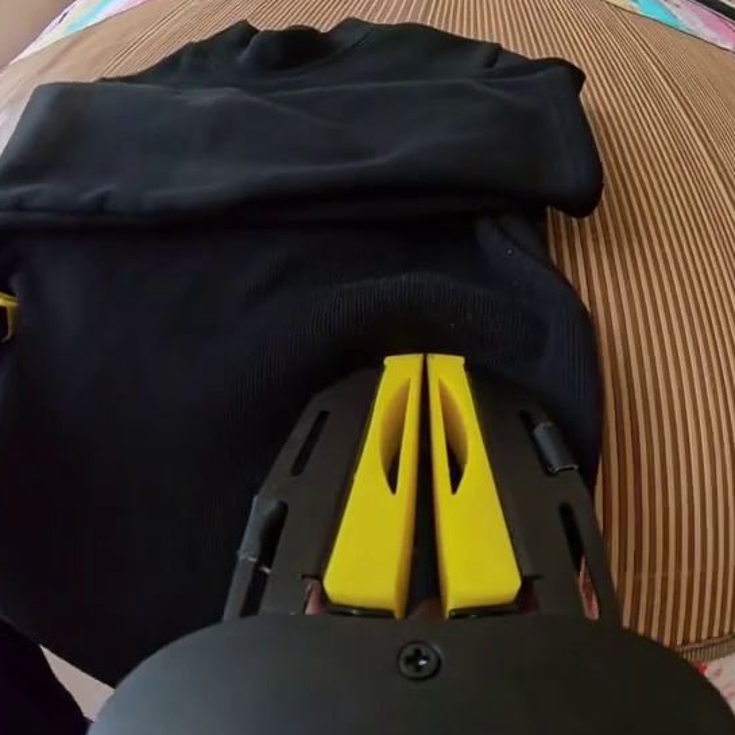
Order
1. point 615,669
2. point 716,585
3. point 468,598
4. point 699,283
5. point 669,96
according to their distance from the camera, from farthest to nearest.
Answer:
point 669,96 > point 699,283 > point 716,585 > point 468,598 > point 615,669

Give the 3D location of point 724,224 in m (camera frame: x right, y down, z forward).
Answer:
(0.296, -0.124, 0.209)

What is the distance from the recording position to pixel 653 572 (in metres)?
0.136

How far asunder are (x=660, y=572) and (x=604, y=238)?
8.14 inches

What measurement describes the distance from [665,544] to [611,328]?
0.407ft

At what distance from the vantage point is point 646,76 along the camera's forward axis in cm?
29.2

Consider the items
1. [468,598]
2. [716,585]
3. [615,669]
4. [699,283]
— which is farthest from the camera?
[699,283]

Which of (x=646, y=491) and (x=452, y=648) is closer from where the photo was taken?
(x=452, y=648)

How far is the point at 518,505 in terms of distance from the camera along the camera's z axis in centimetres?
7.0

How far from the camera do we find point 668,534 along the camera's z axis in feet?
0.465

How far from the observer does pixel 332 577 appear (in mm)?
61

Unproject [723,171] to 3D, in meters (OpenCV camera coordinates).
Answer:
(0.347, -0.200, 0.234)

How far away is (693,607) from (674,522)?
0.051m

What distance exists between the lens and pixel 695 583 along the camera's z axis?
0.129 meters

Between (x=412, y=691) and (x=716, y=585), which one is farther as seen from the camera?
(x=716, y=585)

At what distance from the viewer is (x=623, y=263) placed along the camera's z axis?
20.1cm

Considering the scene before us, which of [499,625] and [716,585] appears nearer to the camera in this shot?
[499,625]

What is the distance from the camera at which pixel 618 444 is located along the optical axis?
0.162 m

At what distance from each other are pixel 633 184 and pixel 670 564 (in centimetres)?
27.0

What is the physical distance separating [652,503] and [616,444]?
3.8 cm

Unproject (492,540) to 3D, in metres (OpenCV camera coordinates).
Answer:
(0.023, 0.033, 0.064)

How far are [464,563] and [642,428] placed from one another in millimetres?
164

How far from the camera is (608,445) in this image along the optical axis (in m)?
0.160
